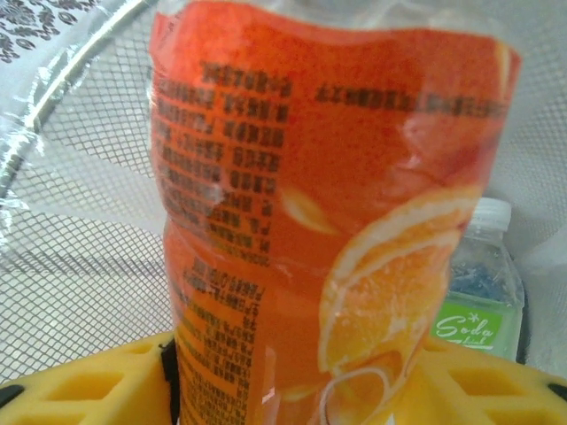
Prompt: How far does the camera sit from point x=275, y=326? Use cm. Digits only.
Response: 5.5

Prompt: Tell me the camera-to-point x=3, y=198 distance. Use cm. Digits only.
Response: 13.3

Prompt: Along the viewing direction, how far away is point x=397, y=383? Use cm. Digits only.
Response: 6.3

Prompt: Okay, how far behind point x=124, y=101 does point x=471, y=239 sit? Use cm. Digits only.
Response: 7.4

